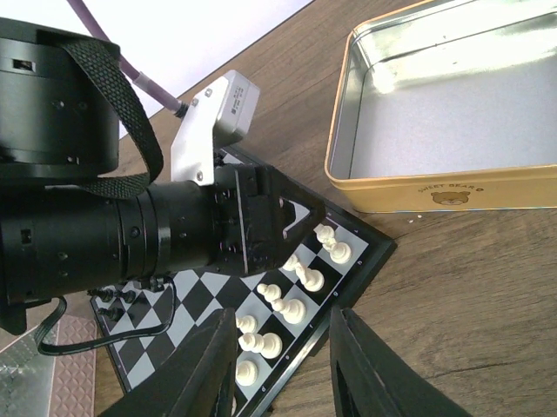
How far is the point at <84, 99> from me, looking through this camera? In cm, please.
14.0 cm
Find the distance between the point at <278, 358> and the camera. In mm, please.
273 mm
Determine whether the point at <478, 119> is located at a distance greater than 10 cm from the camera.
Yes
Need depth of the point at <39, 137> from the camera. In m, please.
0.135 m
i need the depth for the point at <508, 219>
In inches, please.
9.7 in
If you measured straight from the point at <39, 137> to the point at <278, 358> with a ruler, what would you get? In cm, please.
22.5 cm
